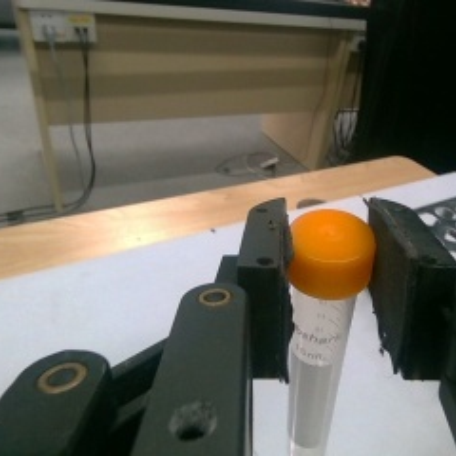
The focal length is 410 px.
- range to the orange cap seen at (333, 238): 9.0 cm
- the orange cap seen at (333, 238) est. width: 1.7 cm
